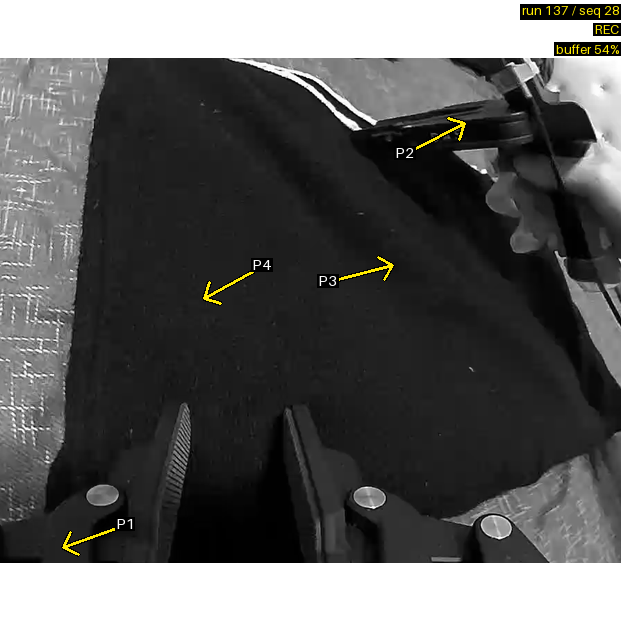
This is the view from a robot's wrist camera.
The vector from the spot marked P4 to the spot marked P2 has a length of 18.7cm.
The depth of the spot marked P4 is 14.3cm.
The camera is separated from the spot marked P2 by 22.6cm.
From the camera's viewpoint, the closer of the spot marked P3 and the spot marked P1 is the spot marked P1.
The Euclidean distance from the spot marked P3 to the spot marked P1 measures 18.7cm.
